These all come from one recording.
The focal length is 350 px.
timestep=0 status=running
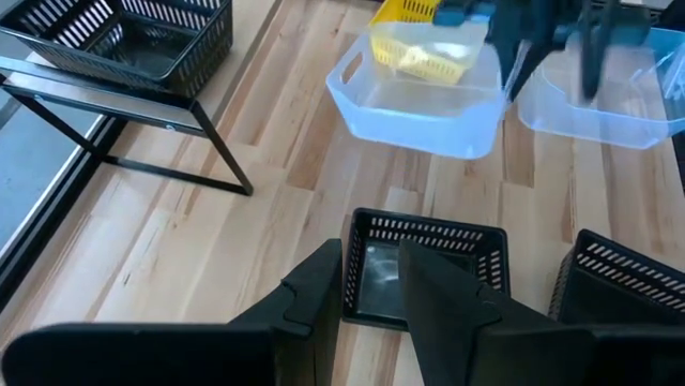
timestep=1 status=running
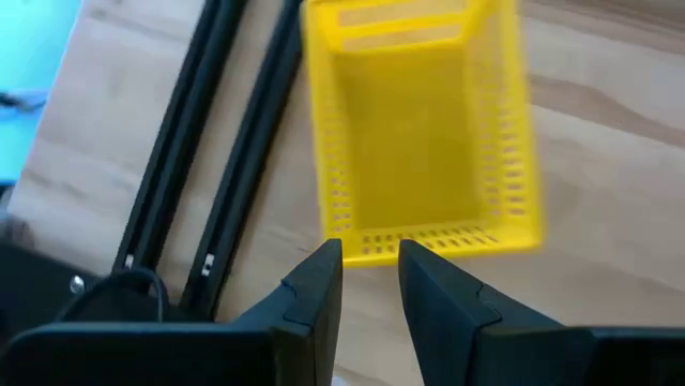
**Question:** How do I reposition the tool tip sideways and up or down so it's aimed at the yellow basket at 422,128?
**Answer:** Right: 0.043m, up: 0.017m.

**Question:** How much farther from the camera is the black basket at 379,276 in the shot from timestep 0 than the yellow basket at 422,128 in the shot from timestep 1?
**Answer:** 0.135m.

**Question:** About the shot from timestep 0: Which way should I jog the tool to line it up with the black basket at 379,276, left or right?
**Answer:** Right.

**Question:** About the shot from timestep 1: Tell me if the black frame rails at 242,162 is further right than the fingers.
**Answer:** No.

